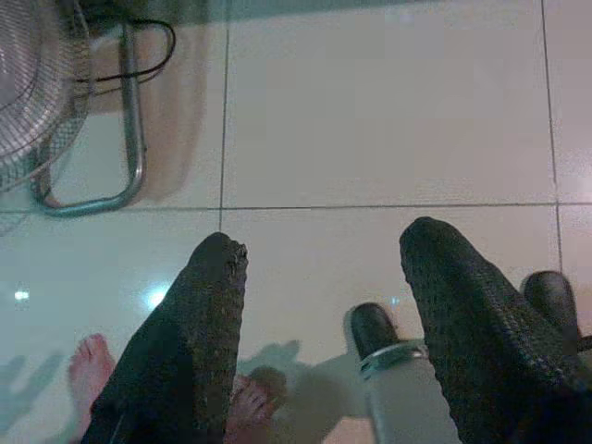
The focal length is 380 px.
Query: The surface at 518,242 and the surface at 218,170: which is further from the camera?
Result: surface at 218,170
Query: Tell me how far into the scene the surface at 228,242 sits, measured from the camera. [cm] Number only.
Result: 9.7
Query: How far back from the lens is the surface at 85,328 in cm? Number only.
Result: 70.3
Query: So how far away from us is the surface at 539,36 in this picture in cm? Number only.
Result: 65.0
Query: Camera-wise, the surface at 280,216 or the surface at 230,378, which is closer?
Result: surface at 230,378
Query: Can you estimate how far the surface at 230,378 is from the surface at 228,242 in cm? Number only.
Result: 3.3
